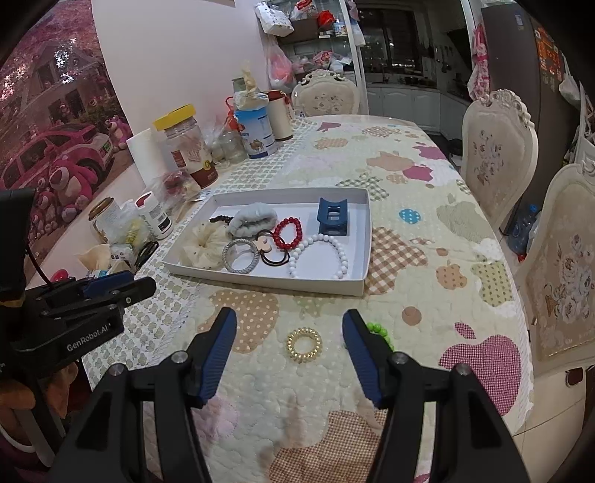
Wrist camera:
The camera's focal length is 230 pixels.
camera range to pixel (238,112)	22.4 in
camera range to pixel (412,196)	15.4 in
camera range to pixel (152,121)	21.0 in
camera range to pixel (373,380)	2.9 in
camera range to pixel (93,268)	14.9 in
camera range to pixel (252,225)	15.1 in
